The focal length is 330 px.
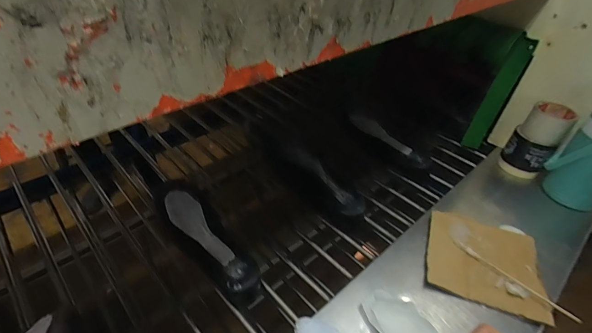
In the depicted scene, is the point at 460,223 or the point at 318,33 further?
the point at 460,223

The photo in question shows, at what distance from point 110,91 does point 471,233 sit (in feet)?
2.136

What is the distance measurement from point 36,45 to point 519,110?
0.941 m

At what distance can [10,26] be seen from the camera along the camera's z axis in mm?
136

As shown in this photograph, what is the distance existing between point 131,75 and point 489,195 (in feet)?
2.873

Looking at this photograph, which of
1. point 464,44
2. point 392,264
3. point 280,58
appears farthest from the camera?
point 464,44

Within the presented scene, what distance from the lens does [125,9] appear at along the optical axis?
16.4cm

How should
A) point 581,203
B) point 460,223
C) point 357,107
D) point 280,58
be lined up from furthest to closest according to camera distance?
point 357,107
point 581,203
point 460,223
point 280,58

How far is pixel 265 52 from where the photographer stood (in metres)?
0.243

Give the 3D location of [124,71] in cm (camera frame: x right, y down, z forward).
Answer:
(-9.4, -5.2, 17.8)

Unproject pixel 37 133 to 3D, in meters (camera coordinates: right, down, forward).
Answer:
(-0.131, -0.017, 0.164)

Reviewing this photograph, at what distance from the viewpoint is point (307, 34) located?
0.864ft

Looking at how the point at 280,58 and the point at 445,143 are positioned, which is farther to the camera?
the point at 445,143

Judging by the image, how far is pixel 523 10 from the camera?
2.284 feet

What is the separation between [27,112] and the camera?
0.512 feet

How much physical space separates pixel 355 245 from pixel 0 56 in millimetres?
612

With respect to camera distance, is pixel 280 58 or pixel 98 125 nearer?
pixel 98 125

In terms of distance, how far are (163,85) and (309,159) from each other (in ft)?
1.780

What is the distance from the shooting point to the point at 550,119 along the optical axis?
764 mm

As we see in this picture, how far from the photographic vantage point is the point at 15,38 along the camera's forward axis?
5.48 inches

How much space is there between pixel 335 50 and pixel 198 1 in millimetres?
143

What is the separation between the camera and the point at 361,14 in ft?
0.969

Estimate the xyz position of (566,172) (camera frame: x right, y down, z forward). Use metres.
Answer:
(0.573, 0.014, 0.736)
